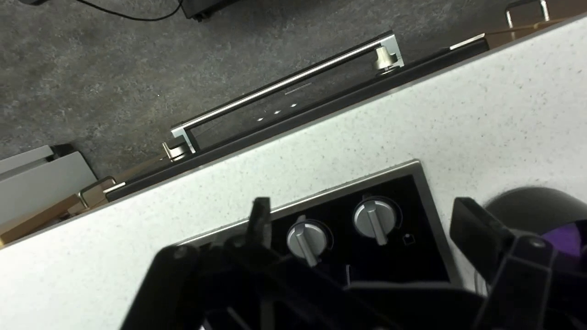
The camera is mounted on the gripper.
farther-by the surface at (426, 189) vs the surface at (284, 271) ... 24.0 cm
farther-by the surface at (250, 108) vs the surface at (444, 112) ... 68.7 cm
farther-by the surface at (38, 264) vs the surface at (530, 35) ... 11.5 cm
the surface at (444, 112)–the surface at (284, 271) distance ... 27.3 cm
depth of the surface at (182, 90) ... 126.2 cm
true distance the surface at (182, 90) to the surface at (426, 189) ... 112.4 cm
